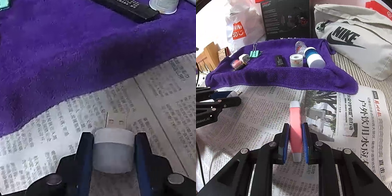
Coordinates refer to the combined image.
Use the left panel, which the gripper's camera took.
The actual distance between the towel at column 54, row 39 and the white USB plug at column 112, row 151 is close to 109 mm.
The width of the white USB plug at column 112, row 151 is 21 mm.
